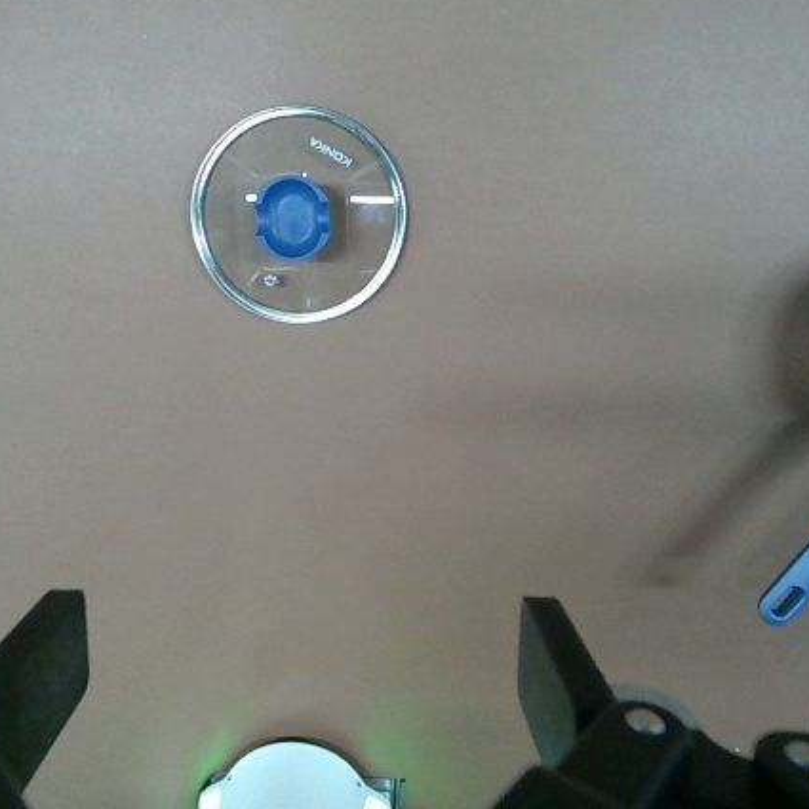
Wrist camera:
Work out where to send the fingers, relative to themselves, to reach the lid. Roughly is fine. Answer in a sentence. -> Along the gripper's own axes, the lid is offset from the fingertips by 27 mm left, 134 mm up and 389 mm forward.
